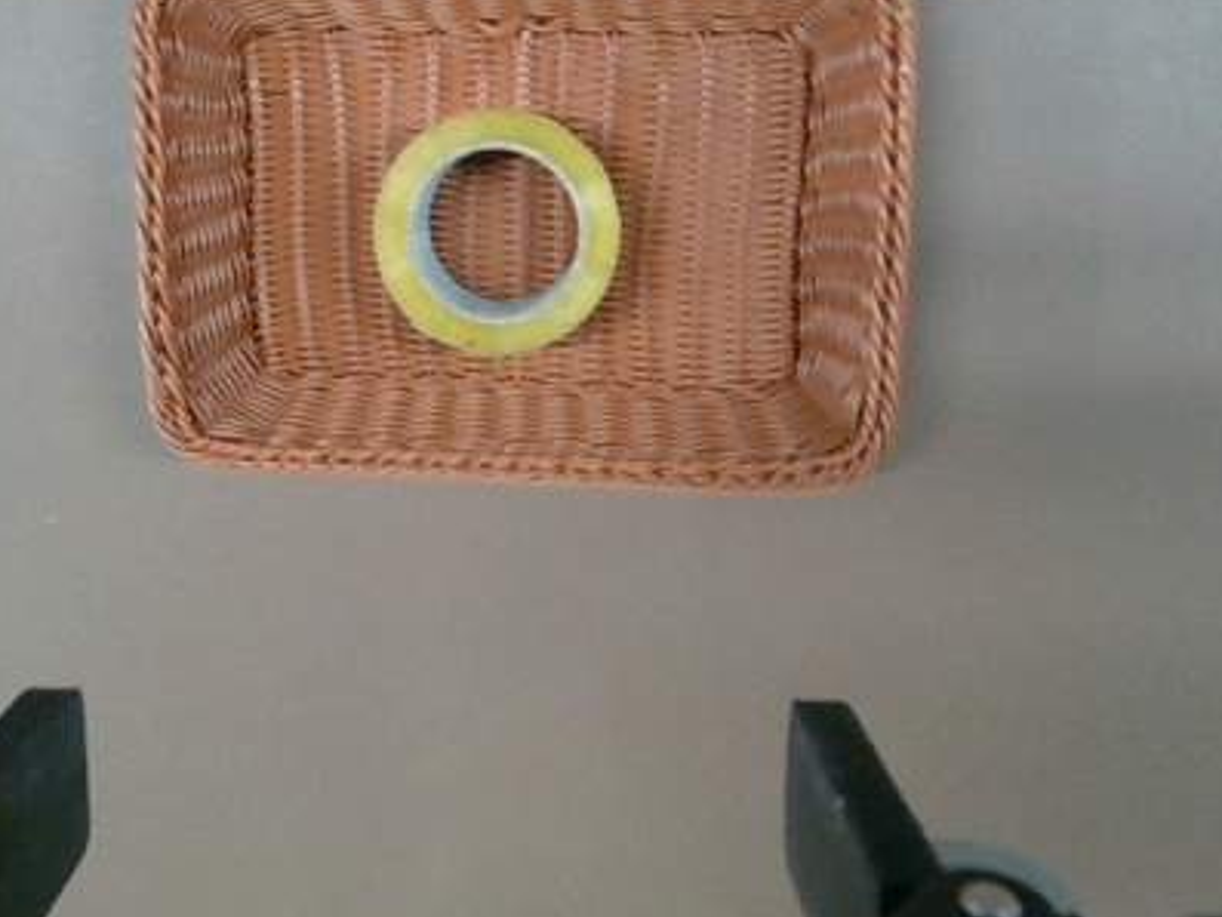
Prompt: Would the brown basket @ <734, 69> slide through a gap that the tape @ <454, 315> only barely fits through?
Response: no

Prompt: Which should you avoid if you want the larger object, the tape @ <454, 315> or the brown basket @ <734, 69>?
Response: the tape

